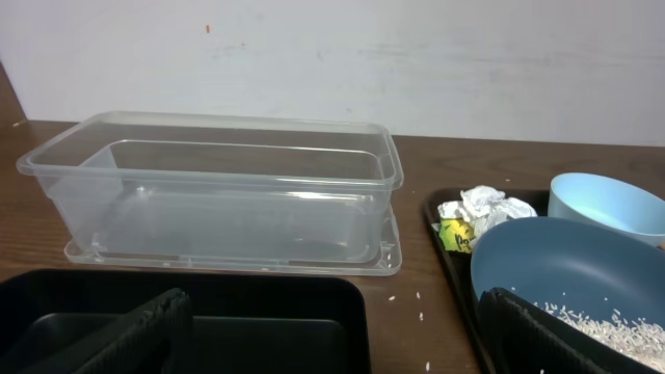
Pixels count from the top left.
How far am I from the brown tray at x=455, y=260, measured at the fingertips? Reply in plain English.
The fingertips are 27.2 centimetres from the brown tray.

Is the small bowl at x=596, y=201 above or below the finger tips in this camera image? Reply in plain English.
The small bowl at x=596, y=201 appears above the finger tips in the camera image.

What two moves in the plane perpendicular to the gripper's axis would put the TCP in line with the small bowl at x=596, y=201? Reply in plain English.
You'd move 31.6 centimetres right and 11.9 centimetres down.

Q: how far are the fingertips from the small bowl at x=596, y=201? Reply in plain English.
Close to 44.2 centimetres.

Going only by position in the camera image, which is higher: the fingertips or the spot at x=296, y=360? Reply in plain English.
In the camera image, the fingertips appear higher than the spot at x=296, y=360.

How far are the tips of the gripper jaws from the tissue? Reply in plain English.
I estimate 31.9 centimetres.

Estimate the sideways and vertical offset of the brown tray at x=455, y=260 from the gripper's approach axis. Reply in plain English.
It's 12.1 centimetres right and 14.0 centimetres down in the gripper's frame.

